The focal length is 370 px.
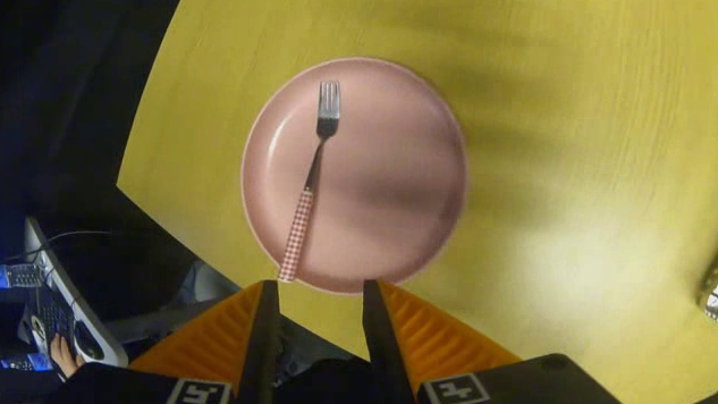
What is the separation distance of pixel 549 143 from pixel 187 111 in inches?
15.97

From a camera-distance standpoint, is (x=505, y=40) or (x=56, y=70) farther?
(x=56, y=70)

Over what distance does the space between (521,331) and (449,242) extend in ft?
0.364

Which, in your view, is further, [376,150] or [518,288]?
[376,150]

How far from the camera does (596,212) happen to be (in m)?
0.243

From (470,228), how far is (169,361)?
0.809 ft

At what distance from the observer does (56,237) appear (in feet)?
2.355

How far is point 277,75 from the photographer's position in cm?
36.0

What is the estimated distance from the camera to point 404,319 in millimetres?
119

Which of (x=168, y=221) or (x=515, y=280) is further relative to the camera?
(x=168, y=221)

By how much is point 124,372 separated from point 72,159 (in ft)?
3.185

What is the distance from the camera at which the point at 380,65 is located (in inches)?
11.34

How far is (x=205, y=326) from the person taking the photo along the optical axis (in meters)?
0.107

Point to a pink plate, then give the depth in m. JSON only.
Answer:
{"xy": [380, 196], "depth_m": 0.310}

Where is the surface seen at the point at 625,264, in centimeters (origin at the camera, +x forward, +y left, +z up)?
(23.4, -20.9, -6.7)

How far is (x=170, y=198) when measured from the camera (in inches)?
16.93

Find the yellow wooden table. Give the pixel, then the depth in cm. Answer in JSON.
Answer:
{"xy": [606, 94], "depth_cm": 23.3}

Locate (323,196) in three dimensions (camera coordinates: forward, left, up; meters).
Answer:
(0.334, 0.031, 0.005)

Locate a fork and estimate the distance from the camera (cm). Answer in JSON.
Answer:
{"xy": [312, 174], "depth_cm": 33.1}

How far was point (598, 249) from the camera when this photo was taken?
243mm
